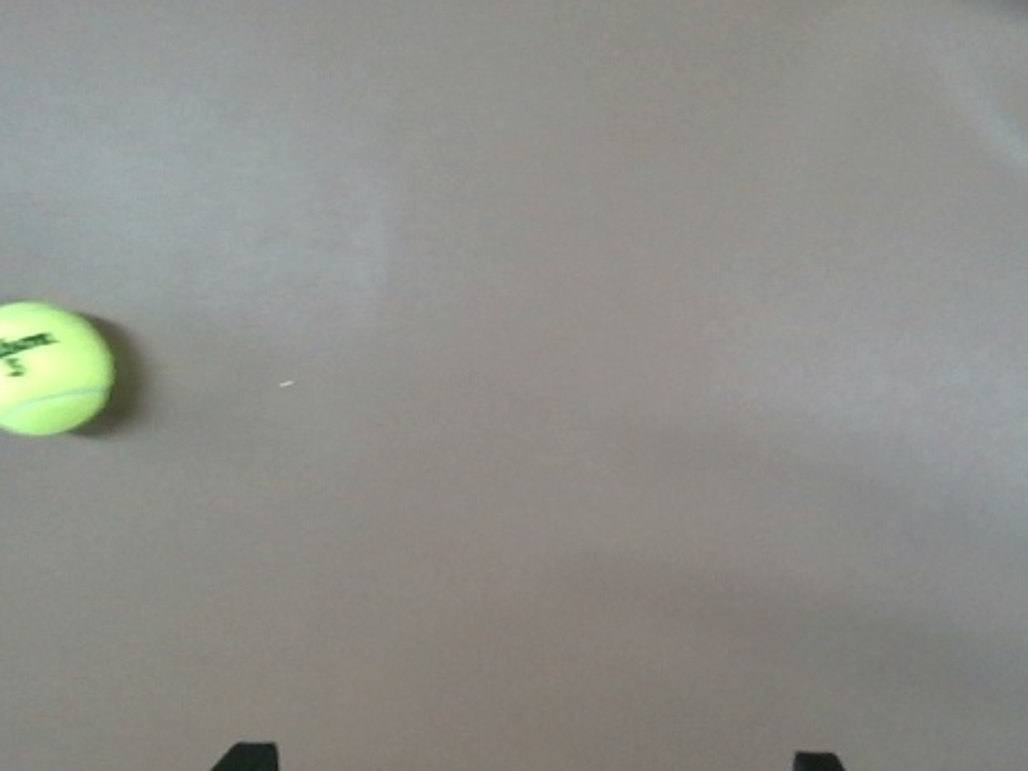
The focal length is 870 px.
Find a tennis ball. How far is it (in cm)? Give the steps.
Location: (30, 361)
Edges: (32, 303), (32, 433)
Size in the image = 433 − 303 = 130 px
Real size ≈ 6.6 cm
Depth = focal length × real size / size in the image = 870 × 6.6 / 130 = 44.2 cm
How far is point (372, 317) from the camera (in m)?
0.49
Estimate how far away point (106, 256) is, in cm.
47.8
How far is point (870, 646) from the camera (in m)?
0.55
